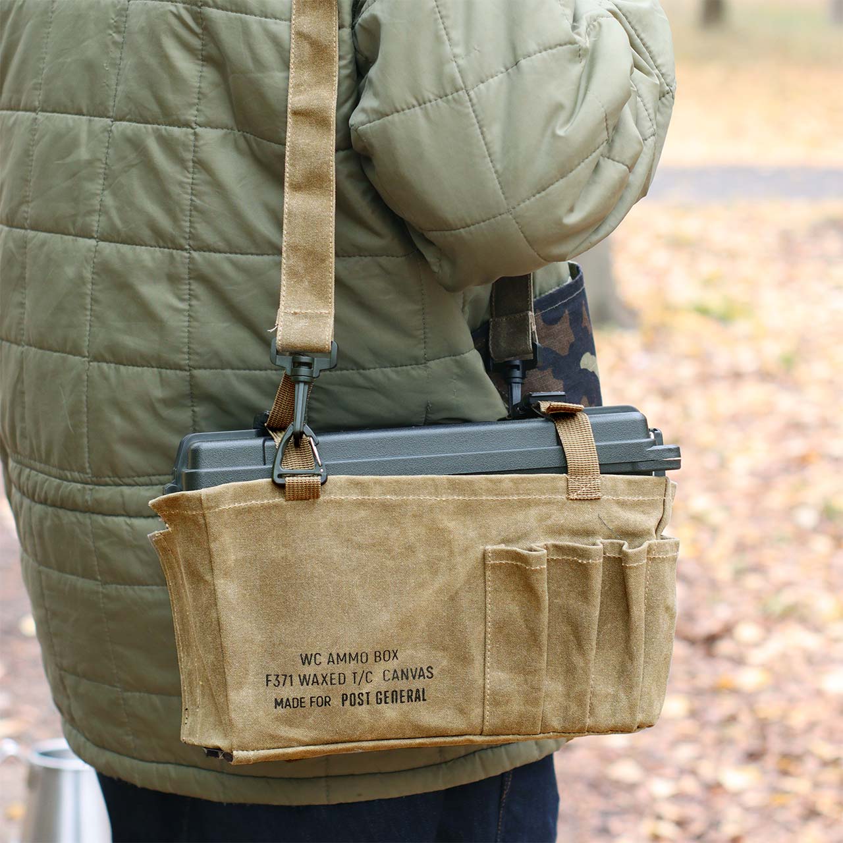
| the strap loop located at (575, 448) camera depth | 1.133 m |
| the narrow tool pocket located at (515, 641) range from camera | 1.133 m |
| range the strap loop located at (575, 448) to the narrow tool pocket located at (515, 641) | 0.137 m |
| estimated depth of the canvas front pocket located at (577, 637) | 1.145 m |
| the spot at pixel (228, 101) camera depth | 1.110 m |
